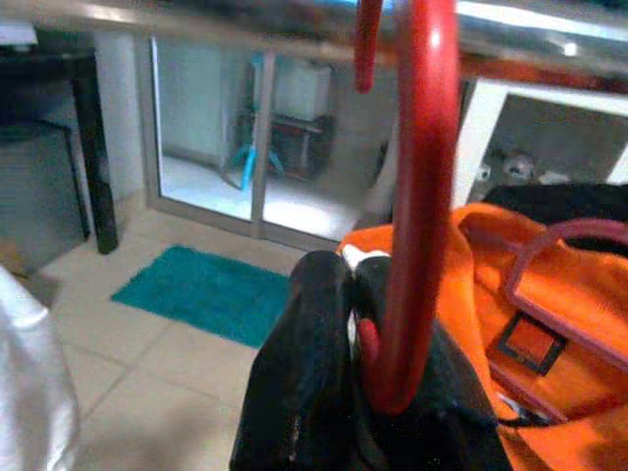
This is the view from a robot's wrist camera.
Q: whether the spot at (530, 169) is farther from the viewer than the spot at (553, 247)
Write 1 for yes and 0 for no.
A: 1
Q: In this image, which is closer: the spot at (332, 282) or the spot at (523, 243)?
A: The spot at (332, 282).
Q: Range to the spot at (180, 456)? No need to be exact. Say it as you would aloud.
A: Eighty-four centimetres.
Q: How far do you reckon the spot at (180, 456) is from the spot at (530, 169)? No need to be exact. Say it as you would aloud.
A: Ninety-eight centimetres.
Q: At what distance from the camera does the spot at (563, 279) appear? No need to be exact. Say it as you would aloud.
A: Nineteen centimetres.
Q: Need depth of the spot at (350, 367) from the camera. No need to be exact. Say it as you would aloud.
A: Six centimetres.
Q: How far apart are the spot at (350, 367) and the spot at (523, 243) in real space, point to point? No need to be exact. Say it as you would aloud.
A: Seventeen centimetres.
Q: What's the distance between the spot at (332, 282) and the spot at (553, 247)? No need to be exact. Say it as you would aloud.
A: Sixteen centimetres.
